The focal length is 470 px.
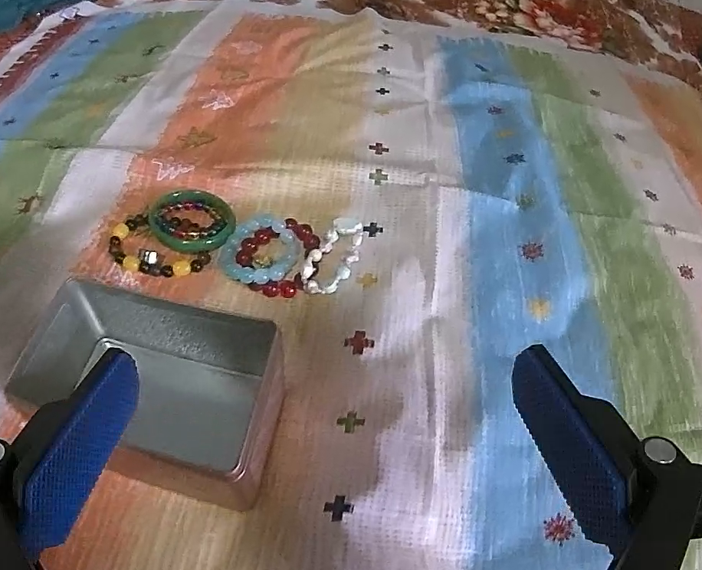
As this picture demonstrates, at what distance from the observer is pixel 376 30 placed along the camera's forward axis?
24.39 inches

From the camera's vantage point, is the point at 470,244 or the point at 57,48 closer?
the point at 470,244

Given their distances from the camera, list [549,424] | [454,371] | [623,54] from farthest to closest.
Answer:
[623,54] → [454,371] → [549,424]

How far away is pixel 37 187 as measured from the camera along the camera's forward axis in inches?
15.02

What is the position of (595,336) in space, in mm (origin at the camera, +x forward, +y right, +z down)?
(342, 196, 46)

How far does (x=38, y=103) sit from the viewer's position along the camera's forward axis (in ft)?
1.560

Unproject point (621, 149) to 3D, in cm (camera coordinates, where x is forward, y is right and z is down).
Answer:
(51.4, 34.9, -16.3)

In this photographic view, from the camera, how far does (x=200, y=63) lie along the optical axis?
54.2 centimetres

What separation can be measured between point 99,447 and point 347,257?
29.2 centimetres

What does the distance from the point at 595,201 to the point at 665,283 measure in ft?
0.383

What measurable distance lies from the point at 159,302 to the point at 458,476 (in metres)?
0.205

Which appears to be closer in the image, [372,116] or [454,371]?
[454,371]

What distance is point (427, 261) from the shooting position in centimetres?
37.3

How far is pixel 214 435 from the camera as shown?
270 mm

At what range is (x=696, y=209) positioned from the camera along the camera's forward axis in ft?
1.504

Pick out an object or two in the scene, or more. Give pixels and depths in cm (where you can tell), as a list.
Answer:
- white bead bracelet (334, 266)
- green bangle (191, 220)
- empty metal tin (174, 401): 28.0 cm
- pale blue bead bracelet (257, 253)

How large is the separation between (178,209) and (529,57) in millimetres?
584

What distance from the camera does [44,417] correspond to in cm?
7.8
